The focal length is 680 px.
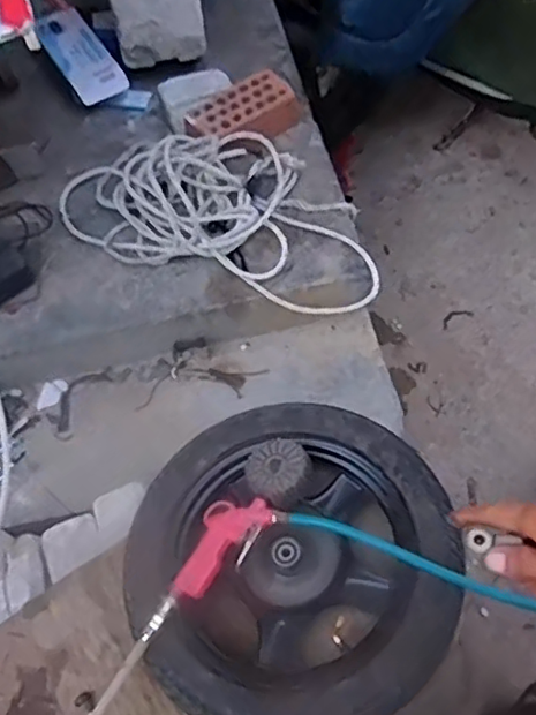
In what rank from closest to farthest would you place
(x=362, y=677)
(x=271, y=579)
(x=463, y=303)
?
(x=362, y=677) < (x=271, y=579) < (x=463, y=303)

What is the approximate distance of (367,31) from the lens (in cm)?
143.7

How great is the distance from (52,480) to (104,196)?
610 mm

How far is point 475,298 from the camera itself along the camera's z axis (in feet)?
5.817

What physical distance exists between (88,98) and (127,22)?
182 millimetres

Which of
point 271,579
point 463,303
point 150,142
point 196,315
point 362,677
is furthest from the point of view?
point 463,303

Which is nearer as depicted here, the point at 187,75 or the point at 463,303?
the point at 187,75

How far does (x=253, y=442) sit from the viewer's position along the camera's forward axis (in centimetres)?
76.8

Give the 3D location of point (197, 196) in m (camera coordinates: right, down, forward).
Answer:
(-0.144, -0.327, 1.429)

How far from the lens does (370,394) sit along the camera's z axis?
140.4 cm

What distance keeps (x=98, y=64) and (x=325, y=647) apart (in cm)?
143.7

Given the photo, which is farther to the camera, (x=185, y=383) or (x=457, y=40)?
(x=457, y=40)

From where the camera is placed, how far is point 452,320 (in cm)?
173.4

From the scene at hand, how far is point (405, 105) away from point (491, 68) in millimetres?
283

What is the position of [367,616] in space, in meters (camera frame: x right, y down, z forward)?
(0.104, 0.274, 0.696)

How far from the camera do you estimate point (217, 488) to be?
0.747 m

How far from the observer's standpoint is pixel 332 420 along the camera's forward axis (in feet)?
2.519

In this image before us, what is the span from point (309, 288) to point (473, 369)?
0.540 m

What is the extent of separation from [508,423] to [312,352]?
54.4 cm

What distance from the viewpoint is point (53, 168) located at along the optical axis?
1.537m

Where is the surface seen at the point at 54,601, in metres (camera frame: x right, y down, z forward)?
(-0.247, 0.285, 0.775)

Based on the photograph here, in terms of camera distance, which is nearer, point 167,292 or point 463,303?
point 167,292

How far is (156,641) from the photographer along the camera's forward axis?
2.156 feet
